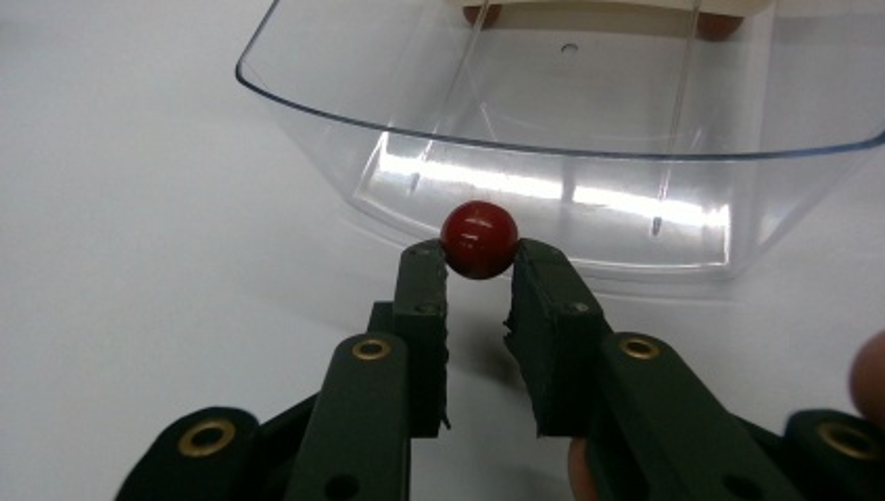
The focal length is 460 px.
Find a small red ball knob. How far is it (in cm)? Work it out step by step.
Pixel: (479, 239)
Opposite edges: (441, 240), (518, 240)
Size in pixels = 518 - 441 = 77 px
Real size ≈ 1.5 cm
Distance from the camera = focal length * real size / size in pixels = 460 * 1.5 / 77 = 9.0 cm
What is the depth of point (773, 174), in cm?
13.2
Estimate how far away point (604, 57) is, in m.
0.175
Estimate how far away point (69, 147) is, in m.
0.214
